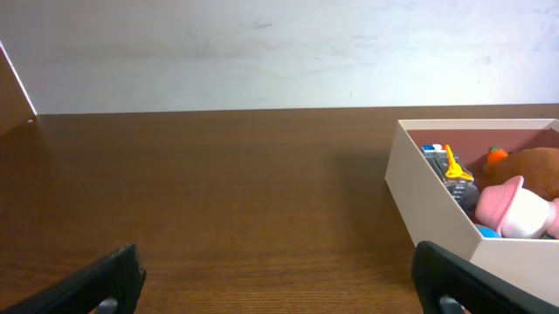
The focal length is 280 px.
Tell me how much farther the gripper must advance to line up with the pink duck toy at (513,210).
=> 12.9 cm along the approach axis.
Which way to the pink duck toy at (513,210) from the tool tip, left or right?
=> For the pink duck toy at (513,210), it's right.
